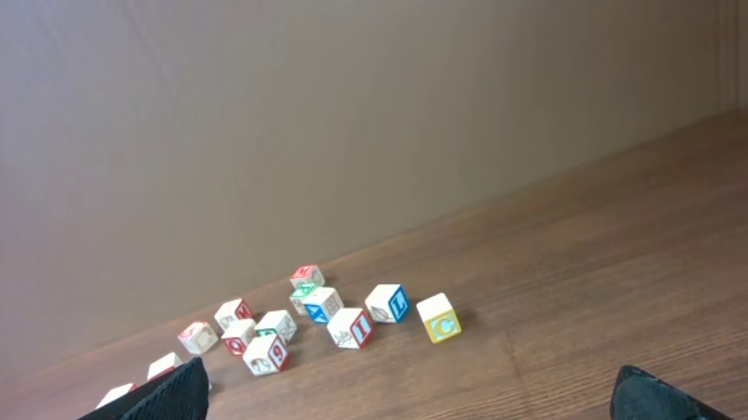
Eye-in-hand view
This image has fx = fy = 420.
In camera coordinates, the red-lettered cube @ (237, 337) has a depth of 19 in.
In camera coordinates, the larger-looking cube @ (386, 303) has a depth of 17 in.
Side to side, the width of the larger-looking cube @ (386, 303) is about 2 in.
